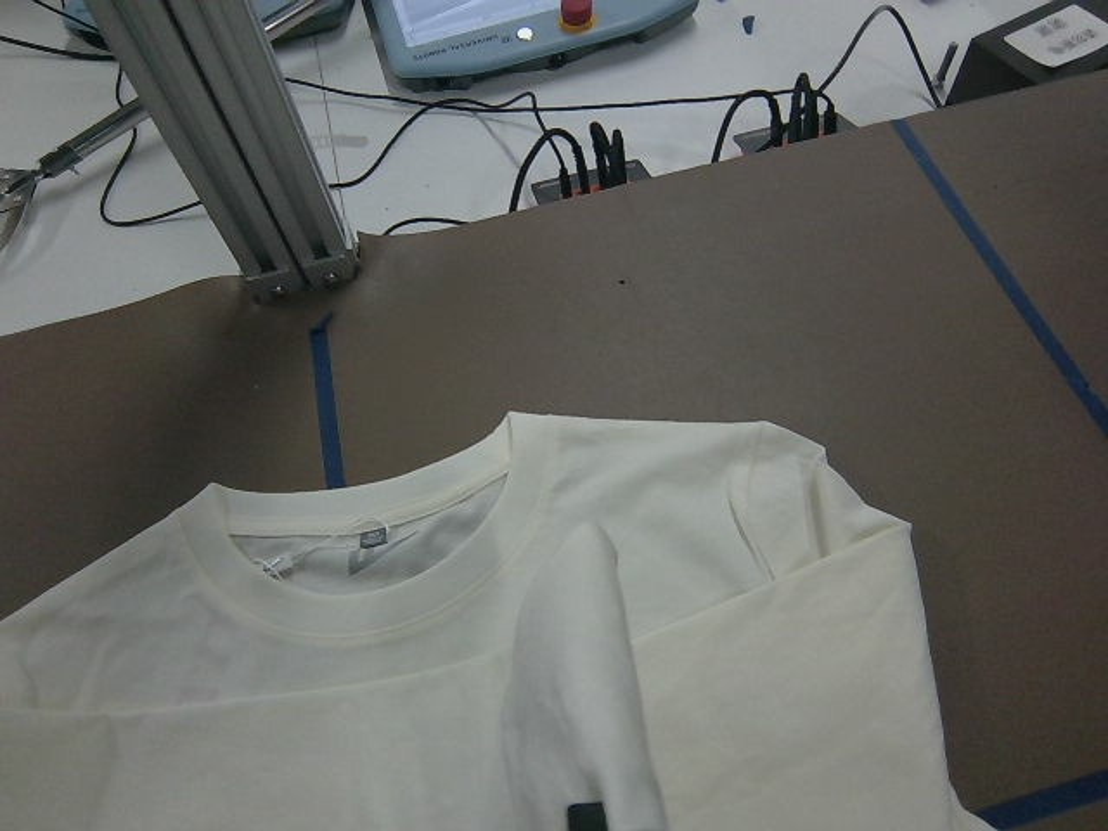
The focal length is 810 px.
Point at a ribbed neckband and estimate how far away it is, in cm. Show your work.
Location: (516, 450)
Endpoints: (206, 579), (538, 501)
Size in the image = sqrt((538 - 206)**2 + (579 - 501)**2) = 341 px
Actual size ~ 17.3 cm
Distance = focal length * actual size / size in the image = 810 * 17.3 / 341 = 41.1 cm
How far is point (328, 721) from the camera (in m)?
0.369
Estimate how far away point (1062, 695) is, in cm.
35.4
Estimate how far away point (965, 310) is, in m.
0.461
